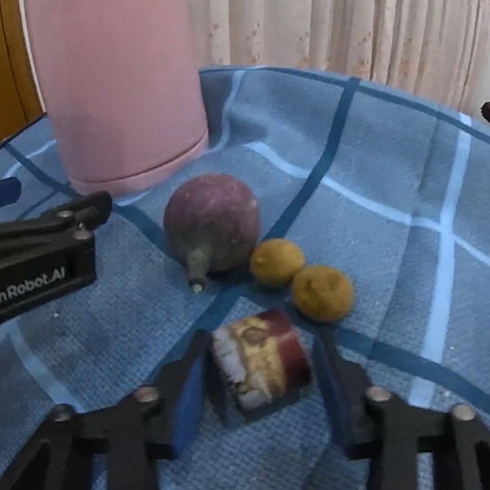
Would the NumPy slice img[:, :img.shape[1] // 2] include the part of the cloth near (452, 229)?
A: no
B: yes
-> A
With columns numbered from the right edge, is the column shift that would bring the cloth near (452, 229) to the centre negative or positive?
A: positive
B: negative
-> A
